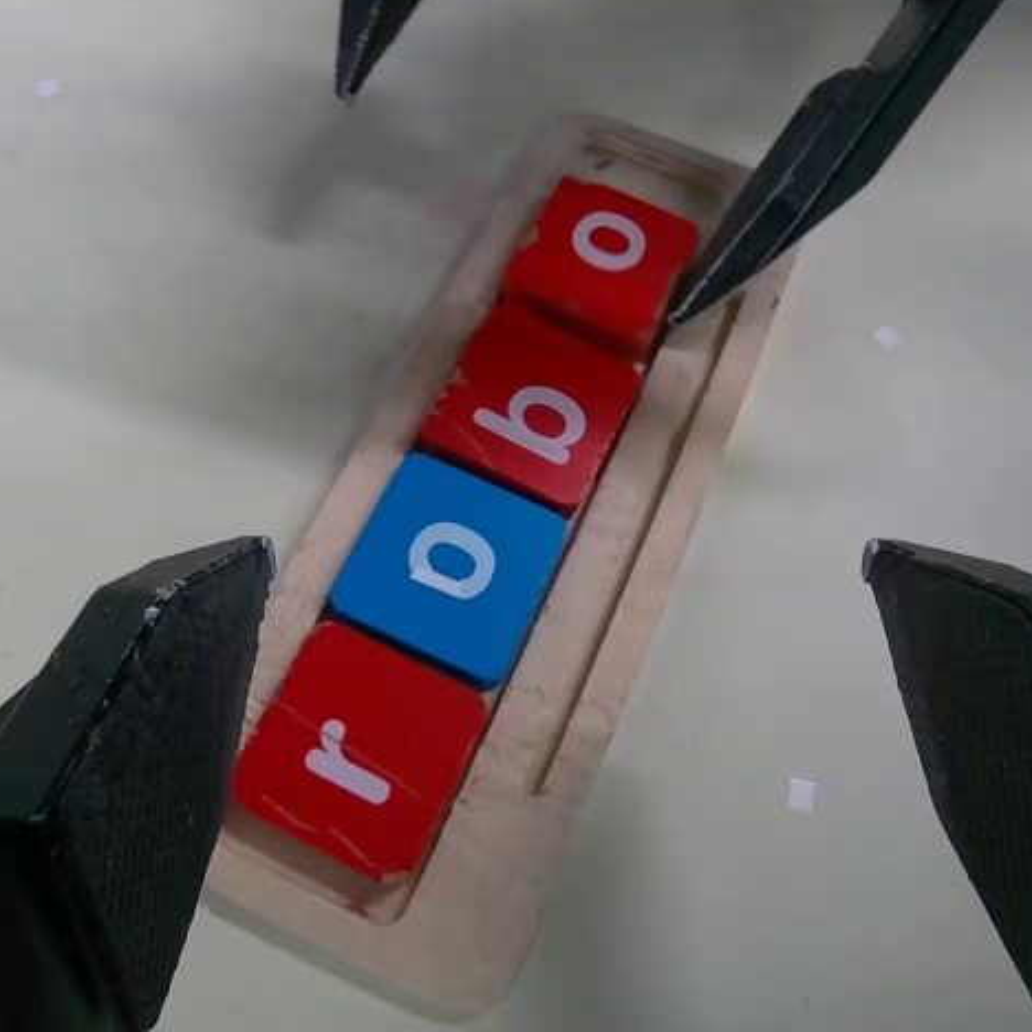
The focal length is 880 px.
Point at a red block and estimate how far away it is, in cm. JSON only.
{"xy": [532, 404], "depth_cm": 15.4}
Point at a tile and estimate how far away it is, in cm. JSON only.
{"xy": [450, 567], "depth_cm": 14.1}
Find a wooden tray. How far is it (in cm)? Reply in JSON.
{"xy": [444, 938], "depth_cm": 12.6}
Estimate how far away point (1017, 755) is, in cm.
7.3
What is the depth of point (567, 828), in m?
0.13
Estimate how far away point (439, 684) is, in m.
0.13
